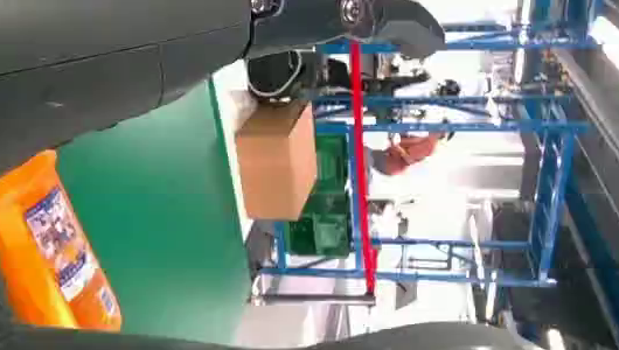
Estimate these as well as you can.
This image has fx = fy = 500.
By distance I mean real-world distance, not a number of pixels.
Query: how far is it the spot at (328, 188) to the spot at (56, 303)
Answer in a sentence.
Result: Going straight from the spot at (328, 188) to the spot at (56, 303) covers 2752 millimeters.
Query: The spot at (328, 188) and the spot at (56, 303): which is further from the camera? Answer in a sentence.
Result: Given the spot at (328, 188) and the spot at (56, 303), the farther one from the lens is the spot at (328, 188).
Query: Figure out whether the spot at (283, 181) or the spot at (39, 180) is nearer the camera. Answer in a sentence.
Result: Of the spot at (39, 180) and the spot at (283, 181), the one in front from the camera's view is the spot at (39, 180).
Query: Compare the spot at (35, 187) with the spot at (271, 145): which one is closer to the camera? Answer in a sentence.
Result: The nearer to the camera, of the spot at (35, 187) and the spot at (271, 145), is the spot at (35, 187).
